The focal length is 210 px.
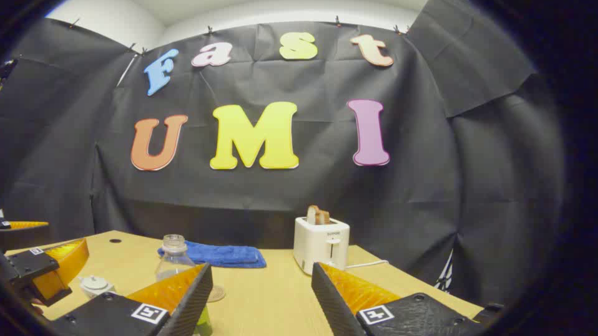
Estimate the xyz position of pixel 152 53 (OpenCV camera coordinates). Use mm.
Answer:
(-1024, -1020, 940)

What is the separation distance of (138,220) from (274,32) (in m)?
1.43

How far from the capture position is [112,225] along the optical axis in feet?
2.21

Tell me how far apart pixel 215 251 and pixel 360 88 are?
0.99 m

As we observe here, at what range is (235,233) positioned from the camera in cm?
72.0

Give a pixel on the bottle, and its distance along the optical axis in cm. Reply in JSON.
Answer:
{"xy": [176, 264], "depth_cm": 18.4}

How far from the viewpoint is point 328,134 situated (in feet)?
2.60

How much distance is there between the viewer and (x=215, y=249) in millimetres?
620

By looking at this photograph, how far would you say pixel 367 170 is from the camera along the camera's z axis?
755 millimetres

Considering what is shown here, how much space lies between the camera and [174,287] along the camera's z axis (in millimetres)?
81

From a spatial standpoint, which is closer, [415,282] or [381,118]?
[415,282]

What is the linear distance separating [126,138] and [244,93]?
71.1cm

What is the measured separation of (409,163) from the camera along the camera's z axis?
75.3 centimetres

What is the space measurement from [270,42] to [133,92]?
0.93 m

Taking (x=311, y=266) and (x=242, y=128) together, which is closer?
(x=311, y=266)

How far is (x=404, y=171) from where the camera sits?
0.75 metres

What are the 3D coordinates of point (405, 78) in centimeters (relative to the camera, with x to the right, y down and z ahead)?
(58.3, -53.1, 84.5)
